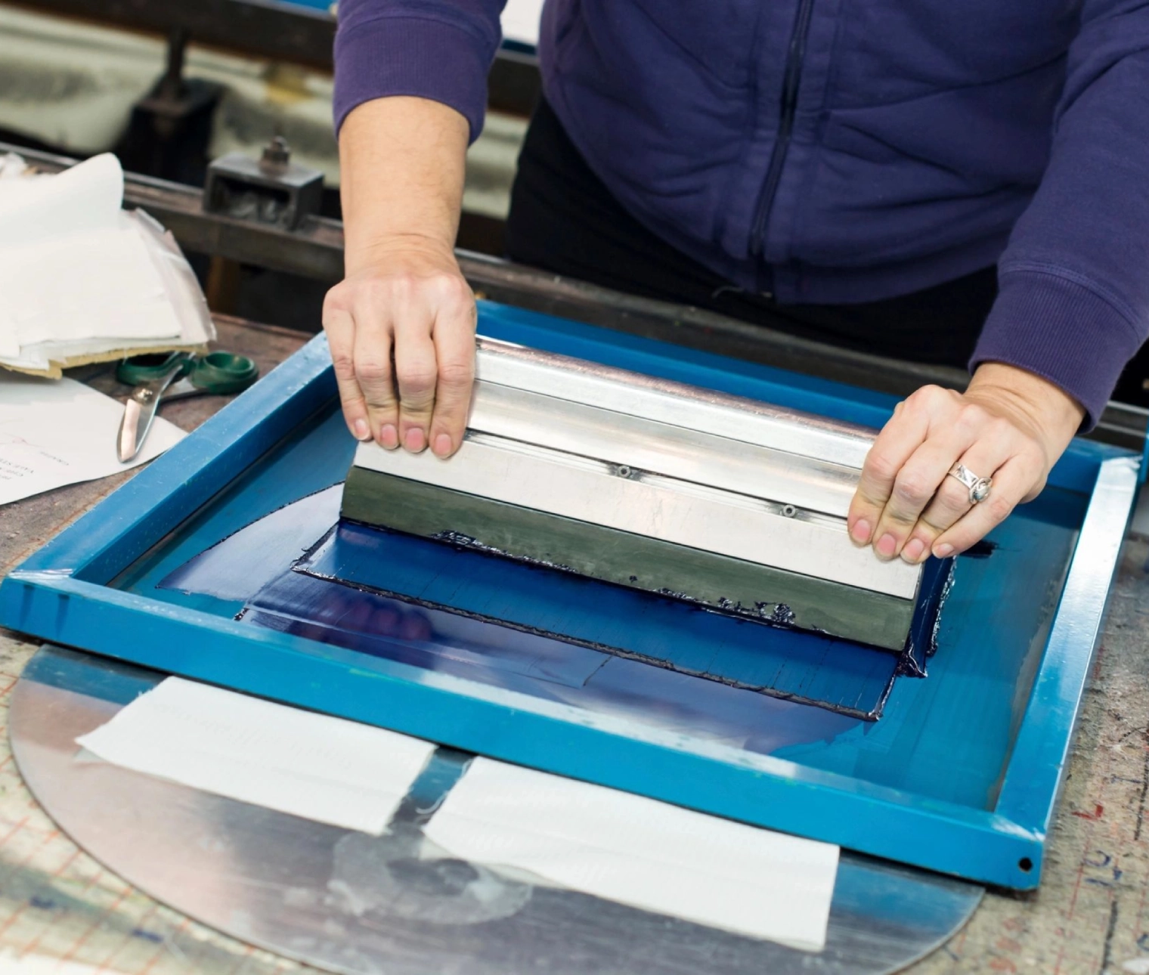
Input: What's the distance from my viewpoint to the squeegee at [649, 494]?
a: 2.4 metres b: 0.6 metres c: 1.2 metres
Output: c: 1.2 metres
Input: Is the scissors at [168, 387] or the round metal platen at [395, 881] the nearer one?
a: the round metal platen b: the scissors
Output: a: the round metal platen
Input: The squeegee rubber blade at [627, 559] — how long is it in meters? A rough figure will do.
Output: 0.3 metres
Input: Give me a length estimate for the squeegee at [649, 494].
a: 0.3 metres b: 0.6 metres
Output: a: 0.3 metres
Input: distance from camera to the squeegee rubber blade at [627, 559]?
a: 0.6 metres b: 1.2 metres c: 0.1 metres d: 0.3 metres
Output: b: 1.2 metres
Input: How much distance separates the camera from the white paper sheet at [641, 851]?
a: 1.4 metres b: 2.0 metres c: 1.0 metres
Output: c: 1.0 metres
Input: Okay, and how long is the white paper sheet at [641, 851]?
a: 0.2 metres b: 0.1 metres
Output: a: 0.2 metres
